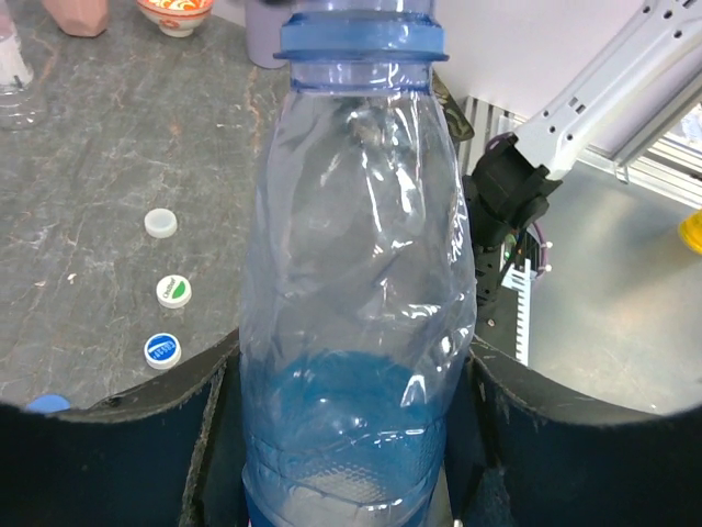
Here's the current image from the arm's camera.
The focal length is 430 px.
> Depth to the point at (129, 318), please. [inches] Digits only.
16.0
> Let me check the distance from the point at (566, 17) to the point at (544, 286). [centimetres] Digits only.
40.0
